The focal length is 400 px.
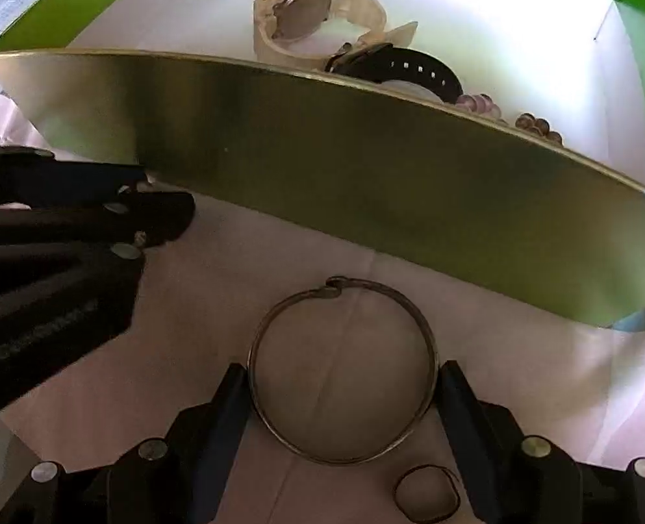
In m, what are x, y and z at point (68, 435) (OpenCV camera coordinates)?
(-0.096, 0.064, 0.117)

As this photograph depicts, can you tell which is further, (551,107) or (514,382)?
(551,107)

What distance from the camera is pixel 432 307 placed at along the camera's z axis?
0.424 ft

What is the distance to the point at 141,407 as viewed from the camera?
121 mm

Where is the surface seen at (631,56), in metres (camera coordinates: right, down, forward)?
(0.151, -0.104, 0.134)

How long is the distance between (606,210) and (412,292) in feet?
0.235

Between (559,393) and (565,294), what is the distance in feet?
0.112

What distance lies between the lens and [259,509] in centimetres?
10.6

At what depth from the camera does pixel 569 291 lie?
0.355 ft

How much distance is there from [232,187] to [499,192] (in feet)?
0.297

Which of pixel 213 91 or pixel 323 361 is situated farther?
pixel 323 361

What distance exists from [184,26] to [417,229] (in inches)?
7.93

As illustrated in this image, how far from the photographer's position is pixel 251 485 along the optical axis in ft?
0.360

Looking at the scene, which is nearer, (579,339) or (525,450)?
(525,450)

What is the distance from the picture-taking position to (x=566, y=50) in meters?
0.185

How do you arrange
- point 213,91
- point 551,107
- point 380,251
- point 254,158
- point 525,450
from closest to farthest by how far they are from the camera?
point 525,450
point 213,91
point 254,158
point 380,251
point 551,107

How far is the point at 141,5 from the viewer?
189mm

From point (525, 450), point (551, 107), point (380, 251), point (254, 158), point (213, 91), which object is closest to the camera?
point (525, 450)

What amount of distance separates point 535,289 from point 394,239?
4.9cm

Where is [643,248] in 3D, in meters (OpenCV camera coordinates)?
(0.079, -0.004, 0.075)

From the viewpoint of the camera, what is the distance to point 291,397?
121 millimetres

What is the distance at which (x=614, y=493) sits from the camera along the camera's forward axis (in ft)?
0.189

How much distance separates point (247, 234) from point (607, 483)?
136 millimetres
